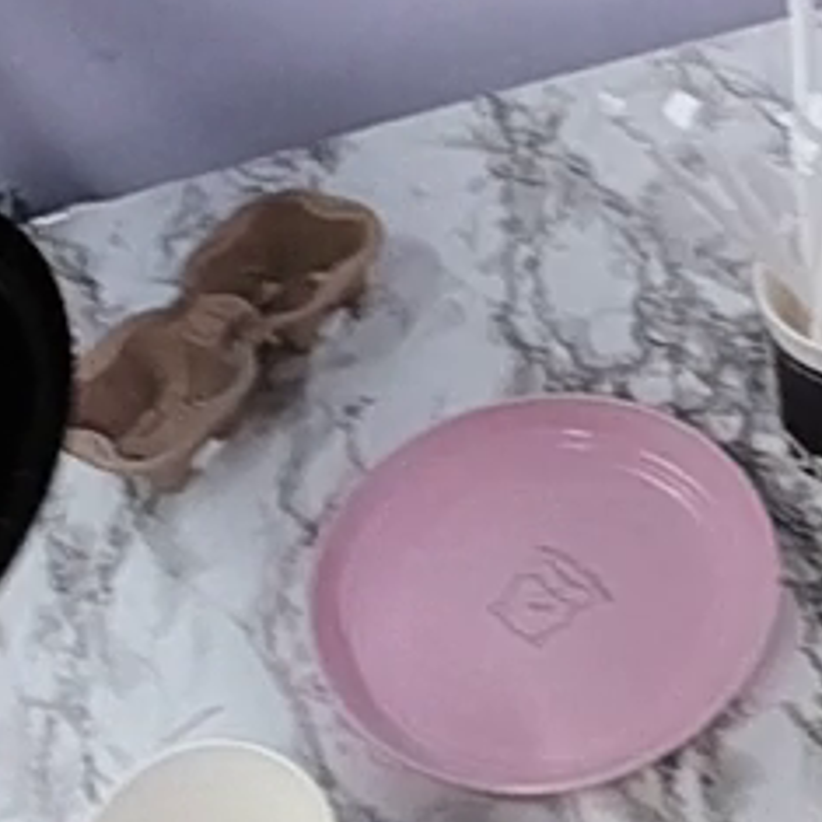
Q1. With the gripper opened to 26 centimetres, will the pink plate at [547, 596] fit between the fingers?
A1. yes

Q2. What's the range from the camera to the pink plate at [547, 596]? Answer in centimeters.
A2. The distance from the camera to the pink plate at [547, 596] is 50.4 centimetres.

